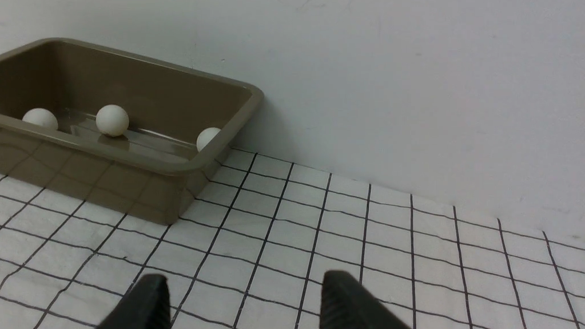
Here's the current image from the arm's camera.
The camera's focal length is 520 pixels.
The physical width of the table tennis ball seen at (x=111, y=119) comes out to 0.04 m.
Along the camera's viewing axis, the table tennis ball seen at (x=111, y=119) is 0.64 m out.
